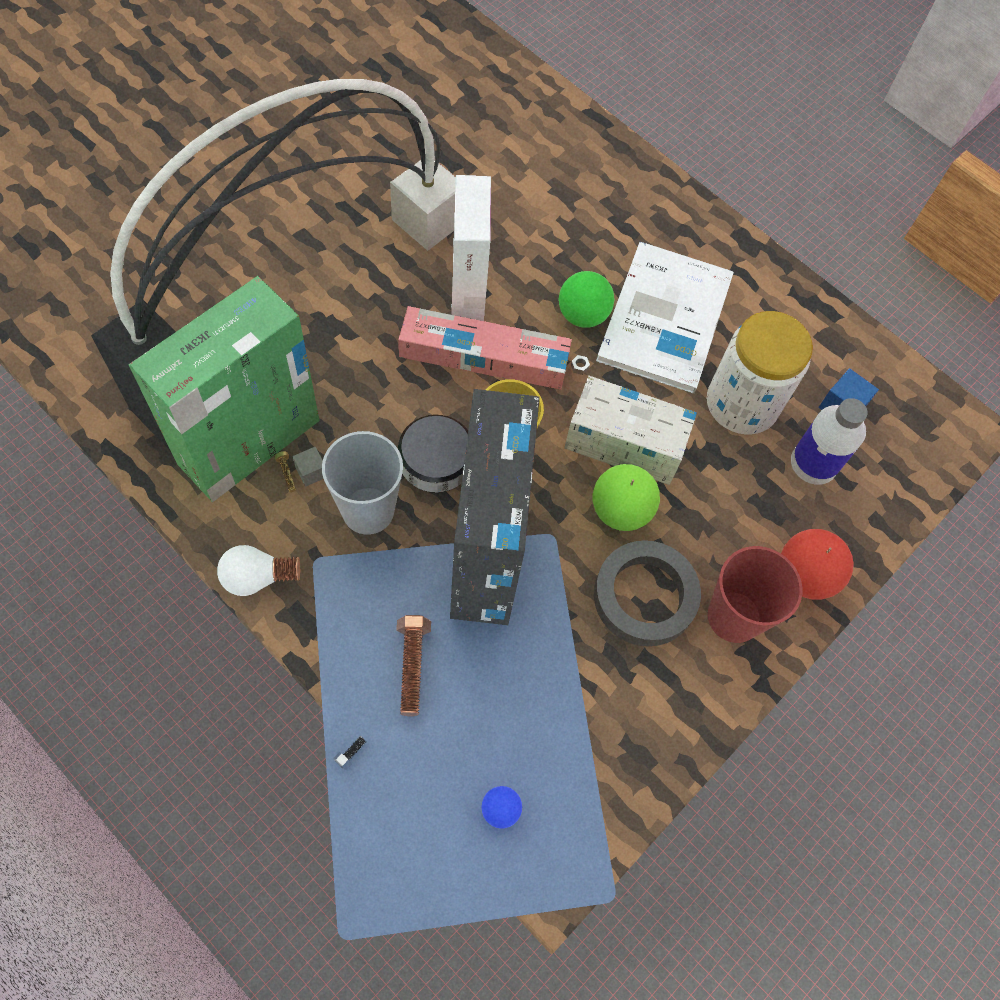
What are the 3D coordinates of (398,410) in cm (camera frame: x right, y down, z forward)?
(-11.8, -10.4, 123.7)

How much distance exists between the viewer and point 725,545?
119.2 cm

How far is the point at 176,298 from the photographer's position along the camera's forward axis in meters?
1.282

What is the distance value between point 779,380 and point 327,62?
2.552 ft

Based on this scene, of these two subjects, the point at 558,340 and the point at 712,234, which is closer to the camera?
the point at 558,340

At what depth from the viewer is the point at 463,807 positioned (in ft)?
3.463

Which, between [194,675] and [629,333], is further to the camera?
[194,675]

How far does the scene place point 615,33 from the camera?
2.619 m

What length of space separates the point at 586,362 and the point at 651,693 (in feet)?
1.317

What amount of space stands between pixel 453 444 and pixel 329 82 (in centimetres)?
39.6

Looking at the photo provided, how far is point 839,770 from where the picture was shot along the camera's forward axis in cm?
190.2

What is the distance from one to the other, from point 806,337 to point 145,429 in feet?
2.439

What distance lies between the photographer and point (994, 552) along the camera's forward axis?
82.63 inches

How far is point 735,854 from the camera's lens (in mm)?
1832

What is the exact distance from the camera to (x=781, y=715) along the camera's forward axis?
6.356 feet

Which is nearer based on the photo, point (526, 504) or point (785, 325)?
point (526, 504)

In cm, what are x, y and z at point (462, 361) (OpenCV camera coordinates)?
(-4.4, -16.3, 124.7)

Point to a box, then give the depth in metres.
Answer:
(484, 347), 1.234 metres

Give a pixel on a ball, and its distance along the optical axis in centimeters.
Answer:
(586,299), 124.4 centimeters
